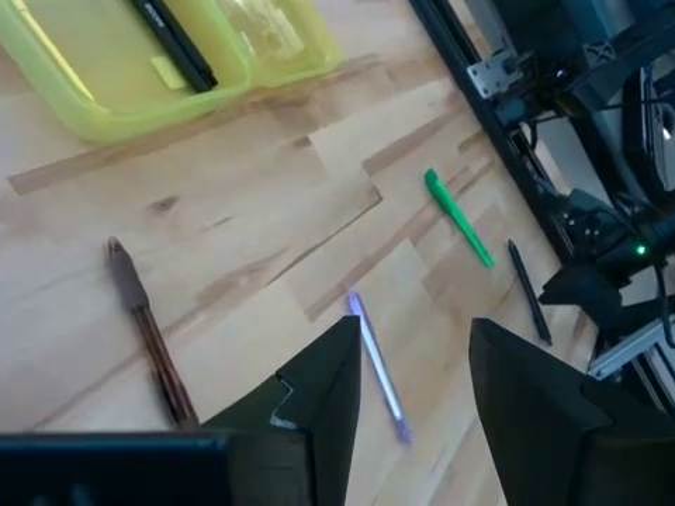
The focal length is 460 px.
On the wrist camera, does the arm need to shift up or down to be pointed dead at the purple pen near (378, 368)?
down
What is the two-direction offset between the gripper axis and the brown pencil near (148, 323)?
left: 5.7 inches, then down: 2.9 inches
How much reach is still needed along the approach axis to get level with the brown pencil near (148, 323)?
approximately 5.5 inches
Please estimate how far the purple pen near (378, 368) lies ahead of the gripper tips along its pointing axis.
approximately 8.8 inches
